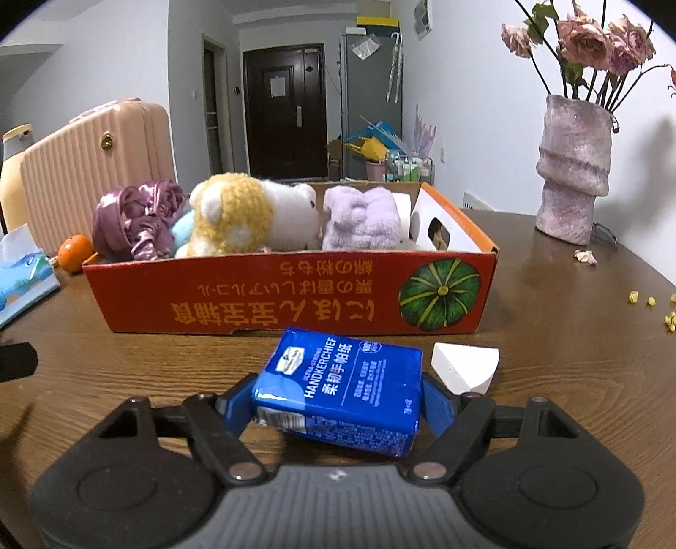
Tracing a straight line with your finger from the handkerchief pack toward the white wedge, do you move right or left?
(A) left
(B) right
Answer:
(B)
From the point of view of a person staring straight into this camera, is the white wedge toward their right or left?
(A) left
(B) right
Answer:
(A)
